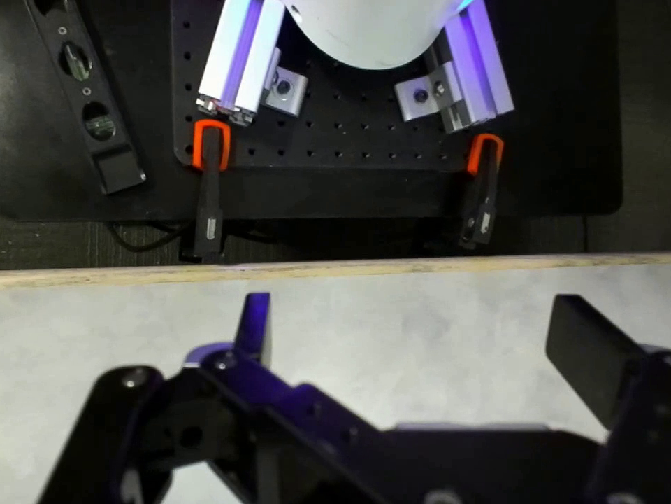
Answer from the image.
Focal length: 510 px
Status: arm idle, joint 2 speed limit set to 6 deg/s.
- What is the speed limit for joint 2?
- The speed limit for joint 2 is 6 deg/s.
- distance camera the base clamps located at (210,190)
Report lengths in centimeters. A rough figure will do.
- Around 39 cm.
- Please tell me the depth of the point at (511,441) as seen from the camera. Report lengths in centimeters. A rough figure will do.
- Around 9 cm.
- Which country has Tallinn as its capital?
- Tallinn is the capital of Estonia.
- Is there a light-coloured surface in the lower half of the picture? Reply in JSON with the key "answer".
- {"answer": "yes"}
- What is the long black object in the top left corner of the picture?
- It looks like a black spirit level.
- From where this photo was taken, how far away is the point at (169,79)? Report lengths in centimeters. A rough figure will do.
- Around 41 cm.
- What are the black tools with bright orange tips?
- Clamps
